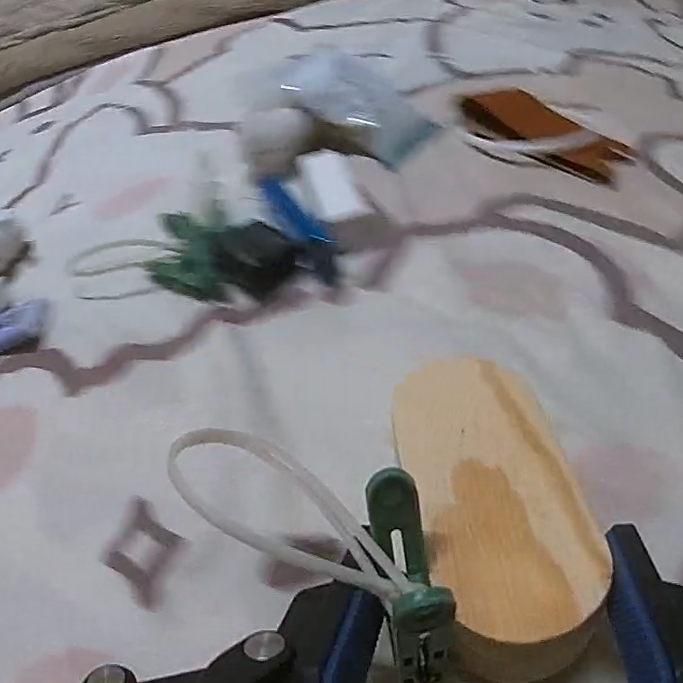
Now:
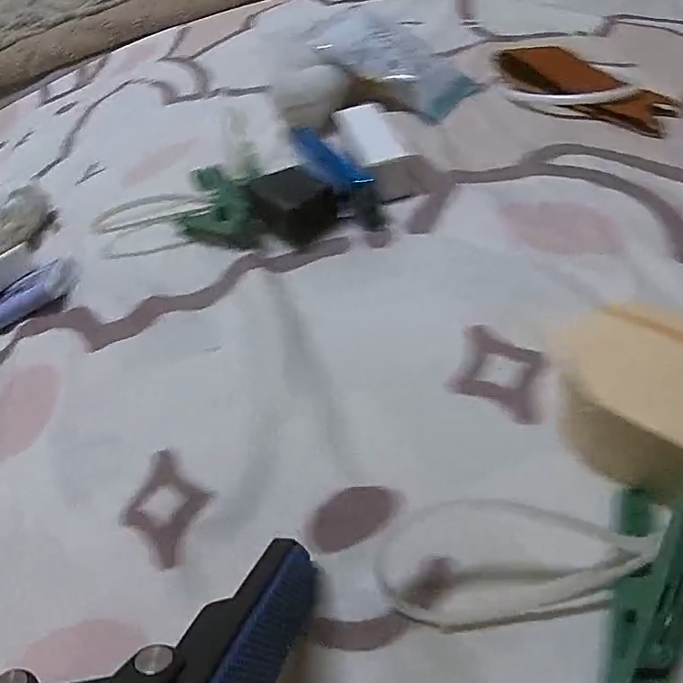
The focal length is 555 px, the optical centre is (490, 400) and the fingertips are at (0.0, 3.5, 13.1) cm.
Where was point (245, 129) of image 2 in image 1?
[213, 170]
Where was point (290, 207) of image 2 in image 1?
[252, 262]
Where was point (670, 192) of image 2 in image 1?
[615, 246]
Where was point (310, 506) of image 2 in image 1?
[272, 558]
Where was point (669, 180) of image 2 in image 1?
[615, 233]
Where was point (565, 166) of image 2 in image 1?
[516, 219]
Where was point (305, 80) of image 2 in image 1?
[272, 123]
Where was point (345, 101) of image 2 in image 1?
[309, 145]
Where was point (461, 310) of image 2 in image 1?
[410, 372]
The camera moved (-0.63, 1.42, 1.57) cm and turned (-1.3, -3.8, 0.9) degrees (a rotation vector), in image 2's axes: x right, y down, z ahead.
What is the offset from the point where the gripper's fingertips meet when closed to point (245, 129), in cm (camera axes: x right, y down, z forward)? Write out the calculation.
Same point in image 1: (213, 170)
Lens distortion: too large to triangulate
Depth by eye: about 25.6 cm
Right of the camera: about -13.4 cm
Down from the camera: about -14.9 cm
From the fingertips = (right, down, depth) - fingertips = (-13.4, -14.9, 25.6) - (0.0, 3.5, 13.1) = (-13.4, -18.4, 12.5) cm
Between the fingers? no
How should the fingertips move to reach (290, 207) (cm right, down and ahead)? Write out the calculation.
Same point in image 1: (252, 262)
Lens distortion: too large to triangulate
Depth by eye: about 18.3 cm
Right of the camera: about -7.3 cm
Down from the camera: about -7.0 cm
From the fingertips = (right, down, depth) - fingertips = (-7.3, -7.0, 18.3) - (0.0, 3.5, 13.1) = (-7.3, -10.5, 5.2) cm
Between the fingers? no
